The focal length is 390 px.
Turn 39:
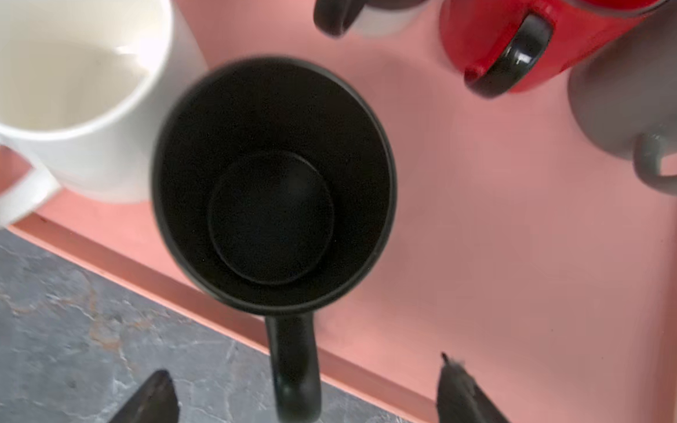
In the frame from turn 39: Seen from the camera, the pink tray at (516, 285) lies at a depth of 9.4 in.
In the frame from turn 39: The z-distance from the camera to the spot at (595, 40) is 7.5 in.
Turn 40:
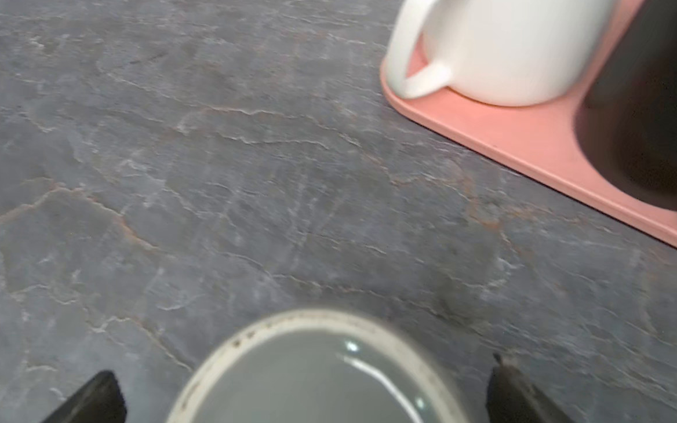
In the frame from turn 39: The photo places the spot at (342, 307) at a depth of 8.6 in.
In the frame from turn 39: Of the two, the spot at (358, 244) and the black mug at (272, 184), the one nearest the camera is the spot at (358, 244).
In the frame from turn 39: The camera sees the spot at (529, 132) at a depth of 10.1 in.
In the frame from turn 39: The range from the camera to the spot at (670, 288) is 9.9 in.
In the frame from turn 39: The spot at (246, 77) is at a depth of 5.3 in.
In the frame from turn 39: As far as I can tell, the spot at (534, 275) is 9.5 in from the camera.
